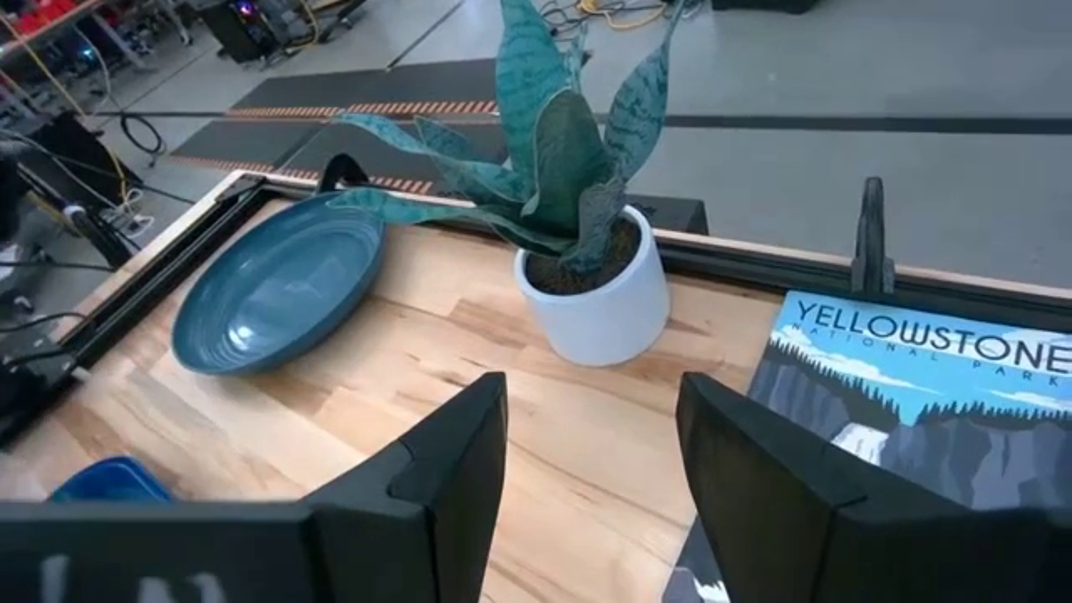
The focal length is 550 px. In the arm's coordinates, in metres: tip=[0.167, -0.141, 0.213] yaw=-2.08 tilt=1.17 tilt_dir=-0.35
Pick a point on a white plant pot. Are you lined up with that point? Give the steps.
White plant pot: pixel (605, 324)
Spot straight below the gripper: below the picture
Gap right in the picture ~ -0.032 m
Gap up in the picture ~ 0.186 m
Picture right, in the arm's axes = (cos(yaw), sin(yaw)) = (cos(-2.08), sin(-2.08)) = (-0.487, -0.873)
Picture up, in the arm's axes = (-sin(yaw), cos(yaw)) = (0.873, -0.487)
Move = gap right * picture right + gap up * picture up = -0.032 * (-0.487, -0.873) + 0.186 * (0.873, -0.487) = (0.178, -0.063) m
Target = tip + move = (0.167, -0.141) + (0.178, -0.063) = (0.345, -0.204) m
Distance to move = sqrt(0.178**2 + (-0.063)**2) = 0.189 m
Lined up (within 0.02 m)? 0.189 >= 0.02, so no
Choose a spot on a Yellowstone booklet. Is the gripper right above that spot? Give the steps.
Yellowstone booklet: pixel (932, 391)
Spot straight below the gripper: below the picture
Gap right in the picture ~ 0.141 m
Gap up in the picture ~ 0.121 m
Picture right, in the arm's axes = (cos(yaw), sin(yaw)) = (cos(-2.08), sin(-2.08)) = (-0.487, -0.873)
Picture up, in the arm's axes = (-sin(yaw), cos(yaw)) = (0.873, -0.487)
Move = gap right * picture right + gap up * picture up = 0.141 * (-0.487, -0.873) + 0.121 * (0.873, -0.487) = (0.037, -0.182) m
Target = tip + move = (0.167, -0.141) + (0.037, -0.182) = (0.204, -0.323) m
Distance to move = sqrt(0.037**2 + (-0.182)**2) = 0.186 m
Lined up (within 0.02 m)? 0.186 >= 0.02, so no
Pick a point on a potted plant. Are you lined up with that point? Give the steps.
Potted plant: pixel (566, 159)
Spot straight below the gripper: below the picture
Gap right in the picture ~ -0.013 m
Gap up in the picture ~ 0.160 m
Picture right, in the arm's axes = (cos(yaw), sin(yaw)) = (cos(-2.08), sin(-2.08)) = (-0.487, -0.873)
Picture up, in the arm's axes = (-sin(yaw), cos(yaw)) = (0.873, -0.487)
Move = gap right * picture right + gap up * picture up = -0.013 * (-0.487, -0.873) + 0.160 * (0.873, -0.487) = (0.146, -0.067) m
Target = tip + move = (0.167, -0.141) + (0.146, -0.067) = (0.313, -0.208) m
Distance to move = sqrt(0.146**2 + (-0.067)**2) = 0.161 m
Lined up (within 0.02 m)? 0.161 >= 0.02, so no
